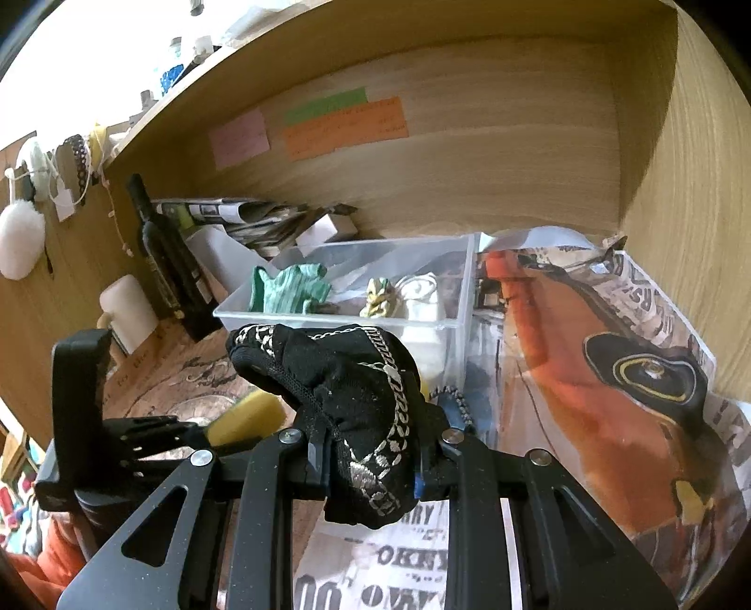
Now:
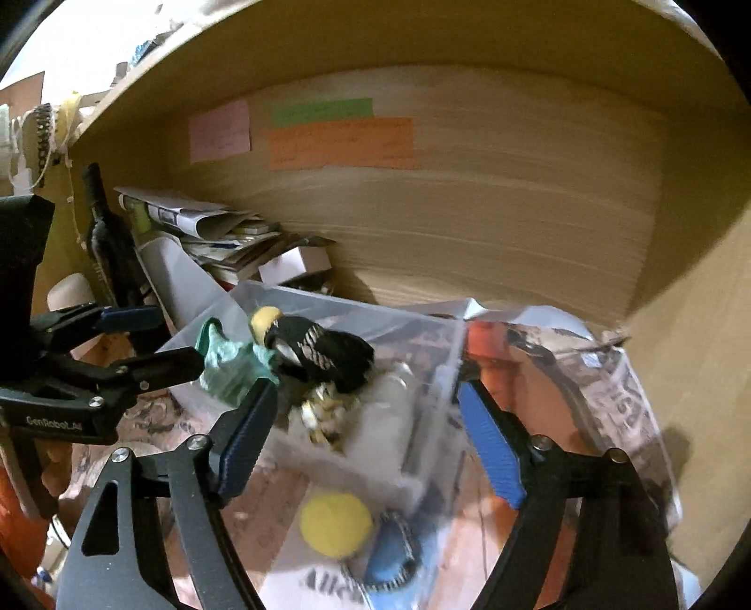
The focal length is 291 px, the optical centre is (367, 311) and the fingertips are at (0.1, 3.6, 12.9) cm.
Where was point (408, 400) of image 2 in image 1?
[441, 295]
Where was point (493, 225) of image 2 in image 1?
[482, 166]
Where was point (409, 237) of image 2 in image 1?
[417, 191]
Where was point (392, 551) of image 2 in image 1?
[453, 420]
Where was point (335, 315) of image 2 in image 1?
[369, 263]
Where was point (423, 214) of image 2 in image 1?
[423, 169]
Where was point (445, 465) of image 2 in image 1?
[484, 351]
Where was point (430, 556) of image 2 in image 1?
[488, 421]
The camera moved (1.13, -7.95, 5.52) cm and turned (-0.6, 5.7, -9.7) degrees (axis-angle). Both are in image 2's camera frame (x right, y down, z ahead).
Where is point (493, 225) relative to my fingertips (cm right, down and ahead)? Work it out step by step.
Same point in image 1: (482, 166)
Lens distortion: too large to triangulate
Depth ≈ 30.6 cm
Right of the camera ≈ 14.6 cm
Down from the camera ≈ -9.9 cm
From the fingertips = (right, down, depth) − fingertips = (14.6, -9.9, 30.6) − (0.1, 3.6, 12.9) = (14.5, -13.5, 17.7) cm
Between the fingers? no
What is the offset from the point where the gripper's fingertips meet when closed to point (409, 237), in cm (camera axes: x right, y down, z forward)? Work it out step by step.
Same point in image 1: (417, 191)
Lens distortion: too large to triangulate
Depth ≈ 35.3 cm
Right of the camera ≈ 5.3 cm
Down from the camera ≈ -9.2 cm
From the fingertips = (right, down, depth) − fingertips = (5.3, -9.2, 35.3) − (0.1, 3.6, 12.9) = (5.2, -12.8, 22.4) cm
Between the fingers? no
